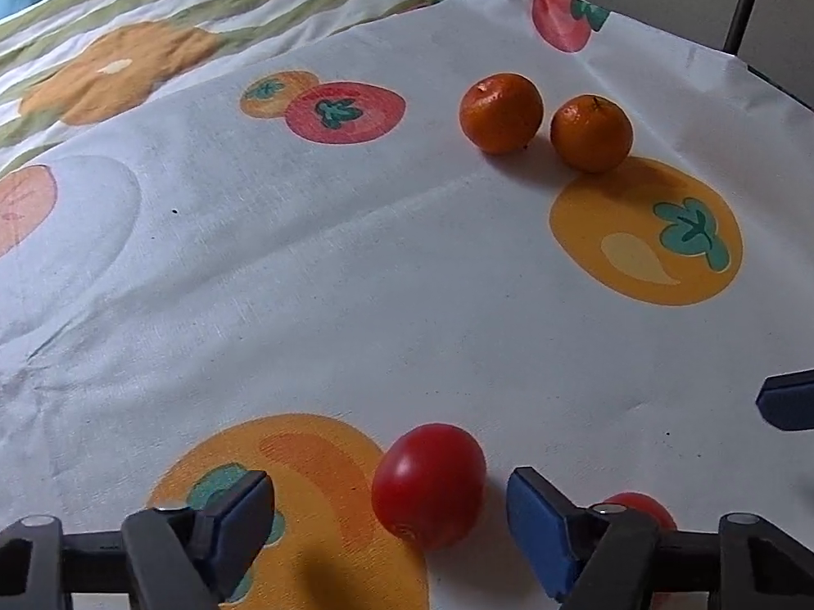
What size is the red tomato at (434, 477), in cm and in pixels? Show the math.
Actual size ≈ 3.3 cm
Opposite edges: (405, 539), (458, 428)
Size in the image = √((458 − 405)² + (539 − 428)²) = 123 px
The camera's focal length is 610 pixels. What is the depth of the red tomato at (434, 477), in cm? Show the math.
Depth = focal length × actual size / size in the image = 610 × 3.3 / 123 = 16.4 cm
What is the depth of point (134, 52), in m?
0.748
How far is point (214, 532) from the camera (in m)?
0.110
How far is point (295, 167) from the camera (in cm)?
27.0
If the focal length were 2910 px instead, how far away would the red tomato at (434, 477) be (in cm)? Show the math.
Depth = focal length × actual size / size in the image = 2910 × 3.3 / 123 = 78.1 cm
